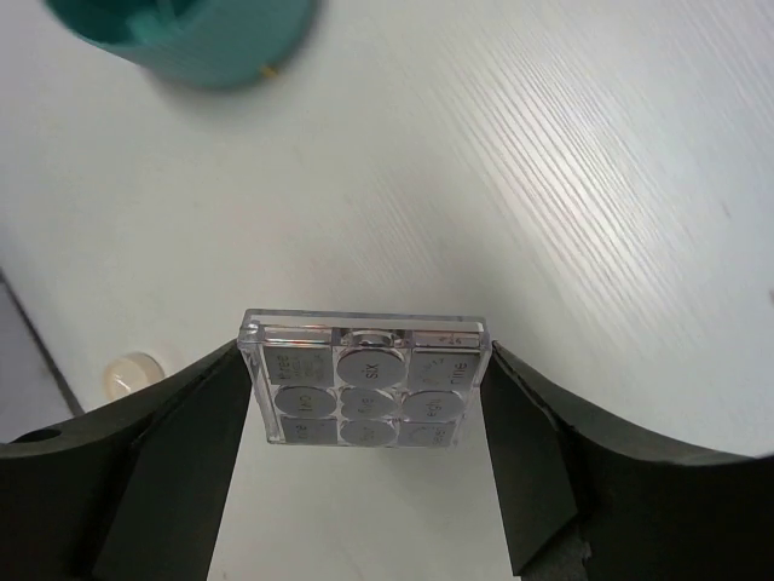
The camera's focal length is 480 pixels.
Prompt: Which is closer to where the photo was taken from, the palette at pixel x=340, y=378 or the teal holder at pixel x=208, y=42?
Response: The palette.

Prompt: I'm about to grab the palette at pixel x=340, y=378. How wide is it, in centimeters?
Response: 6.8 cm.

